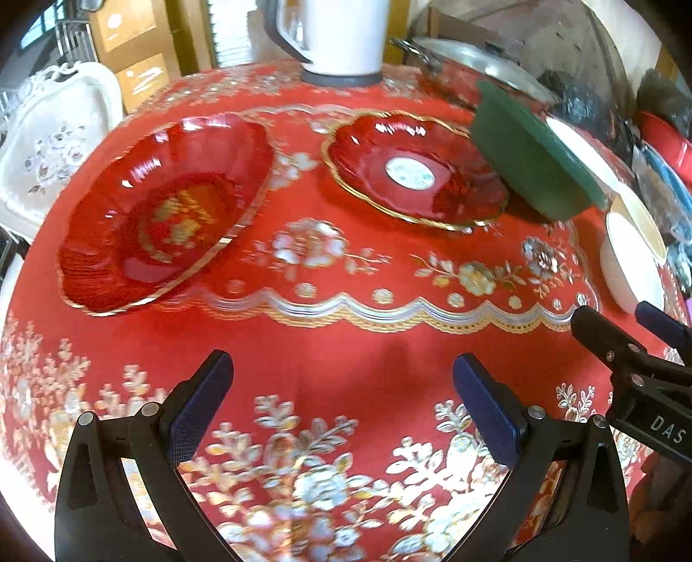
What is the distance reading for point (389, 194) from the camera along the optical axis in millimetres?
208

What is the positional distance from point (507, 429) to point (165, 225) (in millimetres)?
254

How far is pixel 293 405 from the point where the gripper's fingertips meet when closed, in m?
0.04

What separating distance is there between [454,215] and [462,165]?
69 mm

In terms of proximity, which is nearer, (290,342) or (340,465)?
(340,465)

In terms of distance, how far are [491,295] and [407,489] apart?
14.0 centimetres

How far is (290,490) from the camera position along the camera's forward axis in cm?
11.1

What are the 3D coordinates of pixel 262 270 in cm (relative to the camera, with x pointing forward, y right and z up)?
(17.3, -5.3, 0.8)

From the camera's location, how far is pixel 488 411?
74 millimetres

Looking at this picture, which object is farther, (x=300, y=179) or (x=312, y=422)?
(x=300, y=179)

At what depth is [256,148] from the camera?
0.18 metres

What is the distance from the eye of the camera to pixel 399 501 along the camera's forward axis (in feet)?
0.36

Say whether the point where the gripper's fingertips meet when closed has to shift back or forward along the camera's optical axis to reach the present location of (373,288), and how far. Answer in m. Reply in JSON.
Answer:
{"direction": "forward", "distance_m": 0.040}

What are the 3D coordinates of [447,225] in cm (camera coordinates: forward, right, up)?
(16.3, 6.8, 3.8)

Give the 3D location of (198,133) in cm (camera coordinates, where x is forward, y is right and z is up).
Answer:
(19.2, -13.4, 13.8)

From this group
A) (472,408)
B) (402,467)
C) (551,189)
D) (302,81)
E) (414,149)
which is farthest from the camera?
(302,81)

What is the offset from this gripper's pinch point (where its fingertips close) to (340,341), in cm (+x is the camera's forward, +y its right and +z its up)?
(2.3, -0.1, 0.1)

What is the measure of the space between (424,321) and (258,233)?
130 mm

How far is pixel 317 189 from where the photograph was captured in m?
0.21

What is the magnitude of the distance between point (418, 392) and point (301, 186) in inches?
6.99

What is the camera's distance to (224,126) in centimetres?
19.1

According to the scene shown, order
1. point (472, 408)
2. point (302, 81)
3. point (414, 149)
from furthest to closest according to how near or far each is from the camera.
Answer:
point (302, 81), point (414, 149), point (472, 408)

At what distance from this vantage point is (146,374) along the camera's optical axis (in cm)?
13.3

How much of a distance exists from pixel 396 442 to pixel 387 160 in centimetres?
22.6

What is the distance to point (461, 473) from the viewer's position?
0.381 ft

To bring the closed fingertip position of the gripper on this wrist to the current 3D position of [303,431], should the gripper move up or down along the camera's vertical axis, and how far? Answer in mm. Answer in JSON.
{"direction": "down", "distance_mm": 46}

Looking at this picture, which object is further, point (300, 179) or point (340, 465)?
point (300, 179)
